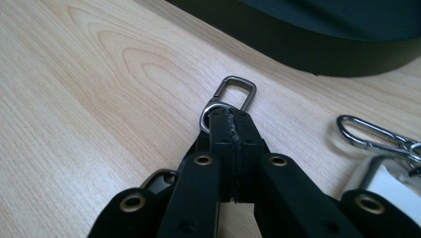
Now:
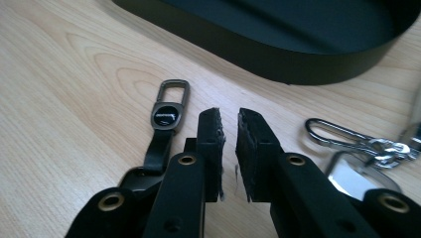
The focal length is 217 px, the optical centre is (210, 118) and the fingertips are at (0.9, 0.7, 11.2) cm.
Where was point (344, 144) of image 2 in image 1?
[381, 146]
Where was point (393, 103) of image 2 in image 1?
out of view
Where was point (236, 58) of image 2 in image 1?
[257, 41]
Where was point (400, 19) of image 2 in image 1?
out of view
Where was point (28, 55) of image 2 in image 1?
[25, 29]
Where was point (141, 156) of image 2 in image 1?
[148, 148]
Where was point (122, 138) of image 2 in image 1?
[128, 127]
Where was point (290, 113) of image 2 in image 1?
[318, 108]
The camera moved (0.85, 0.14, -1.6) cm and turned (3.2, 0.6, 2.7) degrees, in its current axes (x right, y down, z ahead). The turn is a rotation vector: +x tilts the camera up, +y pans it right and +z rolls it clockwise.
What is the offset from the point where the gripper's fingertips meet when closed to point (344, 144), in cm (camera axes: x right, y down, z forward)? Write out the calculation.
In image 1: (381, 146)
Lens distortion: small
With the camera's turn undone = (381, 146) rotated by (-3.2, -0.6, -2.7) degrees = (380, 150)
Parallax in x = 380 − 344 = 36 px
Pixels from centre = 380 − 210 = 170 px
Depth = (focal length × move right − pixels from centre × move ahead) / parallax = (217 × 0.85 − 170 × (-1.6)) / 36 = (184.45 − (-272)) / 36 = 456.45 / 36 = 12.7 cm
Right of the camera = (x − centre x) × depth / focal length = (344 − 210) × 12.7 / 217 = 7.8 cm
Down from the camera = (y − centre y) × depth / focal length = (144 − 118) × 12.7 / 217 = 1.5 cm
From the fingertips = (right, down, depth) − fingertips = (7.8, 1.5, 12.7) − (0.9, 0.7, 11.2) = (6.9, 0.8, 1.5) cm
Would the fingertips close on that exact spot? no
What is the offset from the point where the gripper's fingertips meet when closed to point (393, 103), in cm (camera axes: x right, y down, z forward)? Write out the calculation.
In image 1: out of view, so can't triangulate
Depth ≈ 14.0 cm
Right of the camera ≈ 12.0 cm
Down from the camera ≈ -1.0 cm
From the fingertips = (right, down, depth) − fingertips = (12.0, -1.0, 14.0) − (0.9, 0.7, 11.2) = (11.1, -1.7, 2.8) cm
Would the fingertips close on that exact spot? no
